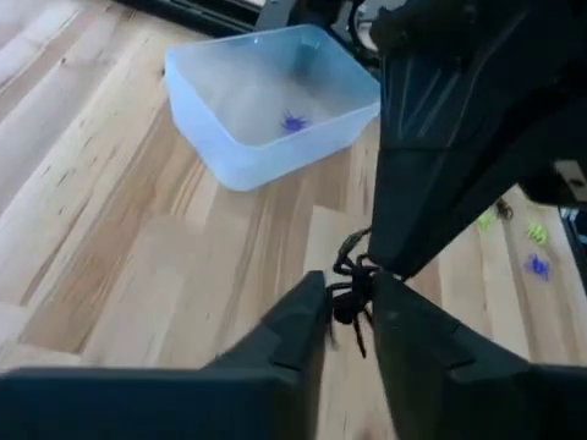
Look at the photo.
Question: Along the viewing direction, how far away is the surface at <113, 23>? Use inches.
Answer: About 17.4 inches.

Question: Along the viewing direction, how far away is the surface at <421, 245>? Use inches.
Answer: About 4.3 inches.

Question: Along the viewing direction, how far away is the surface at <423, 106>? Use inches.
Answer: About 4.6 inches.

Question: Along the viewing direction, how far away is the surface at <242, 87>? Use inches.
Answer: About 17.3 inches.

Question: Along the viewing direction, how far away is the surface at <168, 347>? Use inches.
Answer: About 10.6 inches.

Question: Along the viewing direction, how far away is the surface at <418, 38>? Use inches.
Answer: About 4.7 inches.

